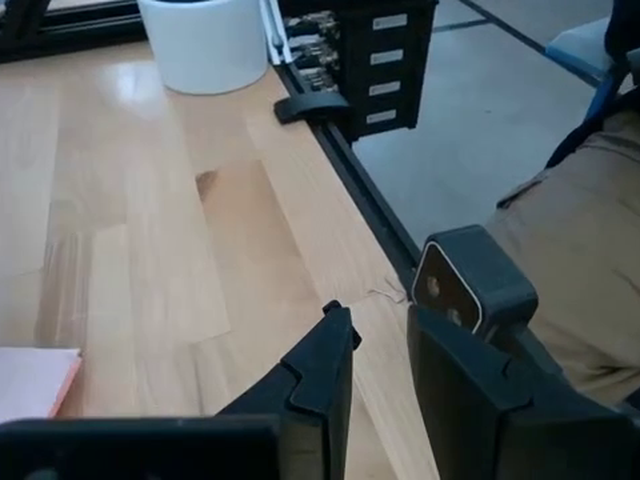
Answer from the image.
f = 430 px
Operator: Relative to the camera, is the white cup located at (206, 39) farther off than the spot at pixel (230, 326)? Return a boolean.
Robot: True
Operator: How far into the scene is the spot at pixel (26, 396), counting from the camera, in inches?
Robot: About 7.7 inches
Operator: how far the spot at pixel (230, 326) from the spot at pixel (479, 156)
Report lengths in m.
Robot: About 1.467 meters
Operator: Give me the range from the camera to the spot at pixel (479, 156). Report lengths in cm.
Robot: About 150.7 centimeters
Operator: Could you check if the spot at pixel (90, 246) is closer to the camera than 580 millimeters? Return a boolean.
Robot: True
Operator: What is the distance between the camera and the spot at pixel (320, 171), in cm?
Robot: About 29.8 centimeters
